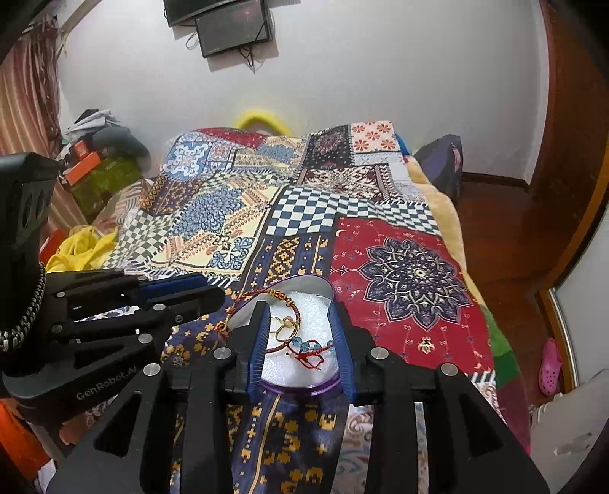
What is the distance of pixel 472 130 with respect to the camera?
1.046 meters

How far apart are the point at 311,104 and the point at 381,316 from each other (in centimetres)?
130.6

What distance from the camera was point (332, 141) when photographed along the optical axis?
0.617 metres

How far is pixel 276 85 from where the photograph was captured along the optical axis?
1.073 m

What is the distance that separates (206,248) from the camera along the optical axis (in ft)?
0.983

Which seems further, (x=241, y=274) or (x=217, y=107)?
(x=217, y=107)

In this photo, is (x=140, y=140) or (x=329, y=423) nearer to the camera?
(x=329, y=423)

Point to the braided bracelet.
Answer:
[284,295]

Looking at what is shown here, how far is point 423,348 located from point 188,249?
0.976 ft

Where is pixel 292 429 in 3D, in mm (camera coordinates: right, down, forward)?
(-3, 120, 125)

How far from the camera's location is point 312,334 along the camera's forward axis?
167 mm

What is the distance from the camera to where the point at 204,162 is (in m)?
0.566

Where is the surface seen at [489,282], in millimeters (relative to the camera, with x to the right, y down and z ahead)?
(902, 144, 825)

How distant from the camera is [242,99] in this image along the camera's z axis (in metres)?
1.143

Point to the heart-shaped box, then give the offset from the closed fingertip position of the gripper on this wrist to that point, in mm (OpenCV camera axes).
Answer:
[303,391], offset (3, 49, -4)

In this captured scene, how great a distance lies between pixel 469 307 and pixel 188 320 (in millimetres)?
229

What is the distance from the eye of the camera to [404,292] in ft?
0.633

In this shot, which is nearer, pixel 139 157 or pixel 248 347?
pixel 248 347
